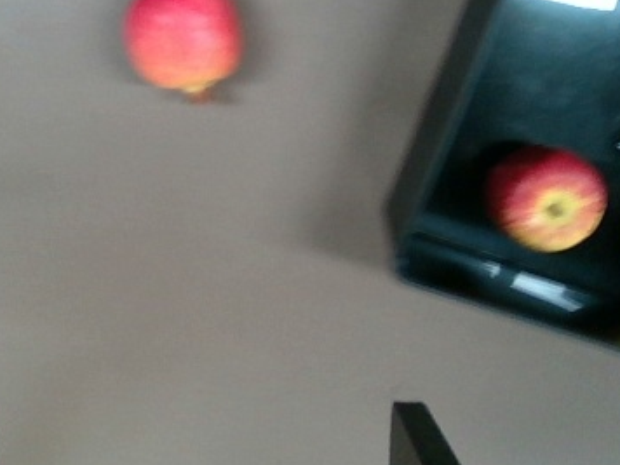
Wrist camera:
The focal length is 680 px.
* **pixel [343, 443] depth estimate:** 60.3 cm
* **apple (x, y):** [551, 197]
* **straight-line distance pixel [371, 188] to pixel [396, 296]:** 9.3 cm
